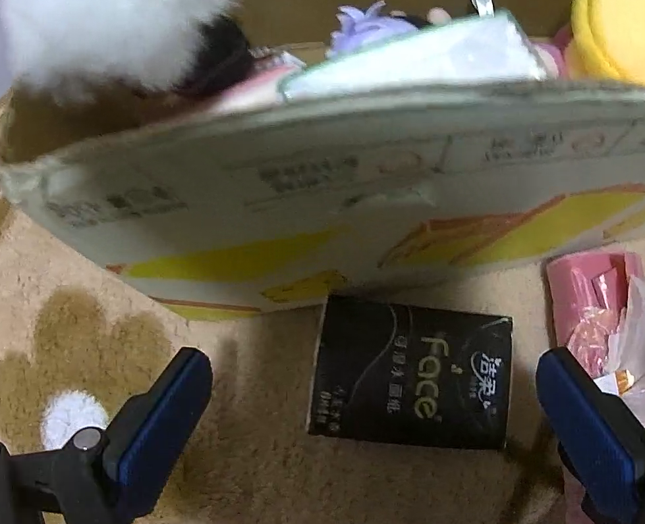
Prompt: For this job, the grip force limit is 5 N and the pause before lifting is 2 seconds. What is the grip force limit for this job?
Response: The grip force limit is 5 N.

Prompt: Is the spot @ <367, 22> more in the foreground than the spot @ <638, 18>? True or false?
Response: False.

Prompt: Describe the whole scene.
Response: A gripper is held above a beige and brown fluffy surface with a dark printed pack lying on it. Behind the pack is an open carton holding assorted items, including something white and fluffy. Some pink packaging lies off to the right.

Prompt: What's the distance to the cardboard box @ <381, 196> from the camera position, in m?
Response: Looks like 0.075 m.

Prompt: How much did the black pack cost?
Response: I can't tell from a photo.

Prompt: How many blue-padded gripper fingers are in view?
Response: There are two blue-padded gripper fingers in view.

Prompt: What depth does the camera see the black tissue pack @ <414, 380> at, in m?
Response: Maybe 0.118 m.

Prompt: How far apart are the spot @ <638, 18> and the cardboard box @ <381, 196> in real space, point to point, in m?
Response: roughly 0.119 m

